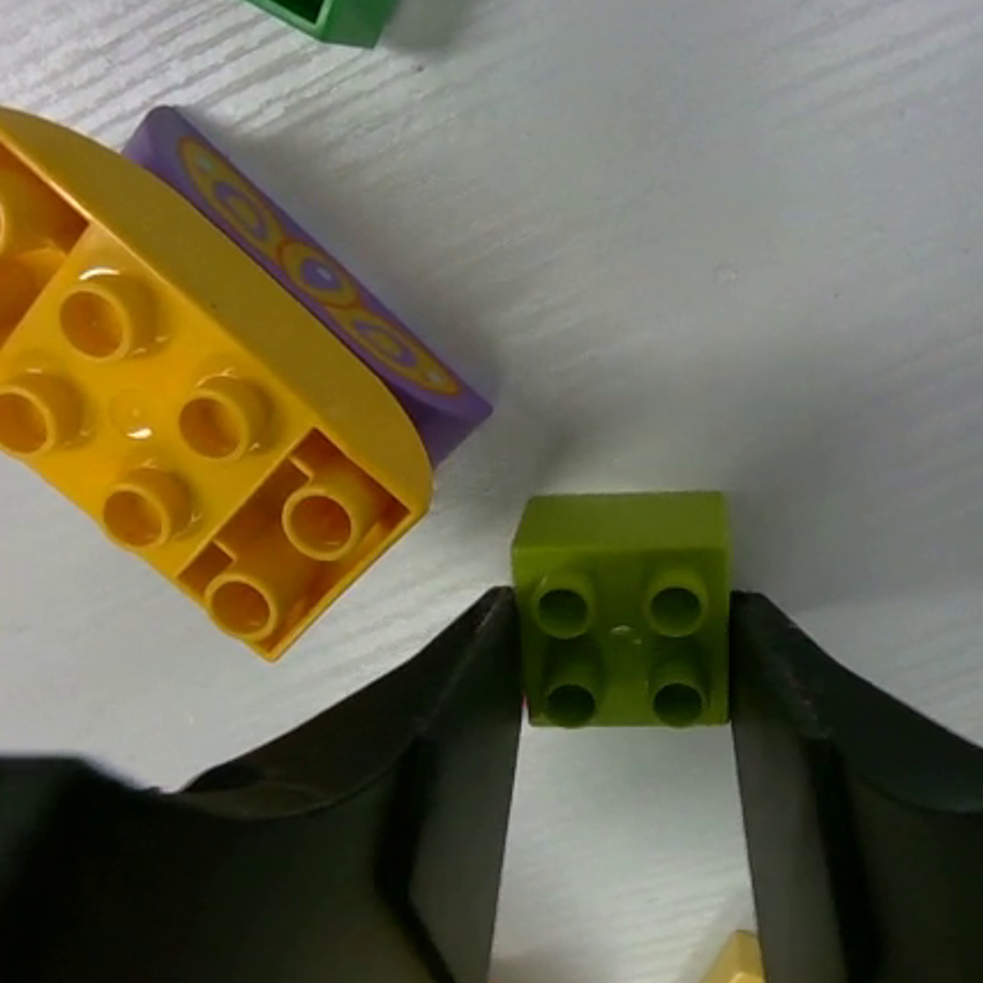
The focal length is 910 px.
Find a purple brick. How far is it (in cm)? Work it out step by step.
Location: (167, 146)
Endpoints: (145, 117), (465, 437)
Size in the image = √((465 - 145)² + (437 - 117)²) = 453 px
Physical size ≈ 6.1 cm
Depth = focal length × physical size / size in the image = 910 × 6.1 / 453 = 12.3 cm
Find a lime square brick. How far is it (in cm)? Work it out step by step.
Location: (619, 573)
Endpoints: (621, 494), (621, 723)
Size in the image = 723 - 494 = 229 px
Physical size ≈ 3.5 cm
Depth = focal length × physical size / size in the image = 910 × 3.5 / 229 = 13.9 cm
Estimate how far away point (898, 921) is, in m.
0.062
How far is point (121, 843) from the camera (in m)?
0.043
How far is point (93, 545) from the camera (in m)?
0.157
